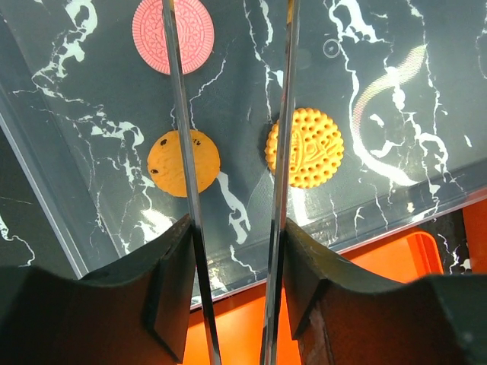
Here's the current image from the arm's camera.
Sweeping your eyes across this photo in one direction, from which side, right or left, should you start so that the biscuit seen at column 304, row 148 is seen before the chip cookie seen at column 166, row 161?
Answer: Right
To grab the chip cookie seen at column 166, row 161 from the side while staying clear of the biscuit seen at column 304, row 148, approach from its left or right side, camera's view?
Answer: Left
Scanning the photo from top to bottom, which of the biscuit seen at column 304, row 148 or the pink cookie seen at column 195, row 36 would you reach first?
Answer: The pink cookie
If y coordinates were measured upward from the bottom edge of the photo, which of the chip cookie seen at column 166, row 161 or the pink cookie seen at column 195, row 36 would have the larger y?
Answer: The pink cookie
